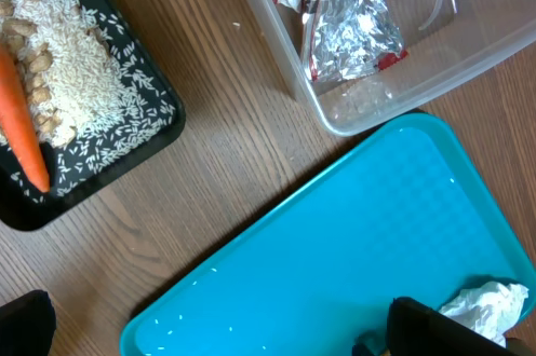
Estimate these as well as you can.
If the foil wrapper drifted to the left in the image, would it gain clearance from the carrot?
Options: no | yes
no

Which side of the foil wrapper is its far side from the gripper, left or right, as the camera sees it?
Options: right | left
right

In the camera's view, would moving the gripper a little to the left bring it sideways nearer to the carrot?
Options: no | yes
yes

If this photo were printed on thin paper and viewed from the front, which side would the black tray @ (146, 133) be on, left or right?
Options: right | left
left

If someone accidentally deleted half the image and the part of the black tray @ (146, 133) survived, which half went, right or left?
Options: left | right
right

